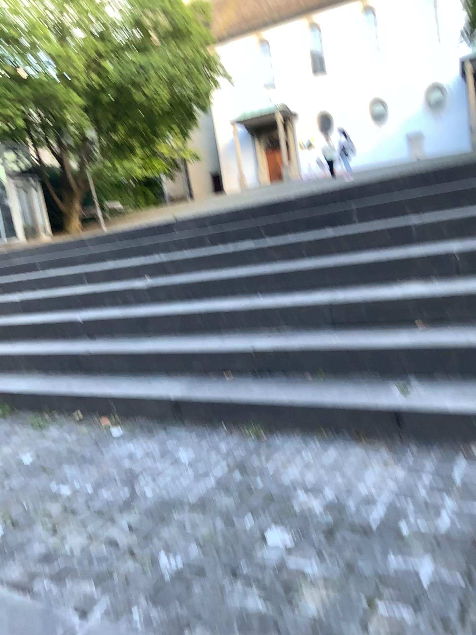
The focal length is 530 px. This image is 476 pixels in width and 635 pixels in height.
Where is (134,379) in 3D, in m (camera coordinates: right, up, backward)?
(-0.62, -0.42, -3.20)

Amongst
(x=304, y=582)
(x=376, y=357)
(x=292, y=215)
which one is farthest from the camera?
(x=292, y=215)

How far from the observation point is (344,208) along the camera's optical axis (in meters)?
4.00

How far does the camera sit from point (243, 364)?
2.87 meters

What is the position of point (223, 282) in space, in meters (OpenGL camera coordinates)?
(-0.10, 0.20, -3.78)

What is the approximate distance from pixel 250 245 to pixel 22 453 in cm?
221

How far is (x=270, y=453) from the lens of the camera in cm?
226

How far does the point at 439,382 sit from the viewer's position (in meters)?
2.21

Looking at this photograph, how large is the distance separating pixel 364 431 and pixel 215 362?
104 centimetres

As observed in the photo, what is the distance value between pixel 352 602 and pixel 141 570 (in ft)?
2.10

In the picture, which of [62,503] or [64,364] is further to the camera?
[64,364]

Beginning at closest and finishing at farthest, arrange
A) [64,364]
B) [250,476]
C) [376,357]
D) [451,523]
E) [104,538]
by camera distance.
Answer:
[451,523], [104,538], [250,476], [376,357], [64,364]

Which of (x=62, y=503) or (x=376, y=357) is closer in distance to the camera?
(x=62, y=503)

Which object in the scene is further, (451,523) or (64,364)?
(64,364)

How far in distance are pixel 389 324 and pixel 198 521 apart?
1.35 metres

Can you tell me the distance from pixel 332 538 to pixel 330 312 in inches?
59.5

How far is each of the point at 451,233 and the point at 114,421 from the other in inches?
89.4

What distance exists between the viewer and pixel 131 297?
13.8 feet

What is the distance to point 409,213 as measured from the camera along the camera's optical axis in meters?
3.54

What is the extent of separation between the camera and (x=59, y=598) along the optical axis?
1.52 metres

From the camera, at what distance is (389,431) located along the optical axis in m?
2.15

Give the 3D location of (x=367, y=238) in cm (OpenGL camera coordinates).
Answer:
(86, 48, -350)

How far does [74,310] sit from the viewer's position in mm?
4418
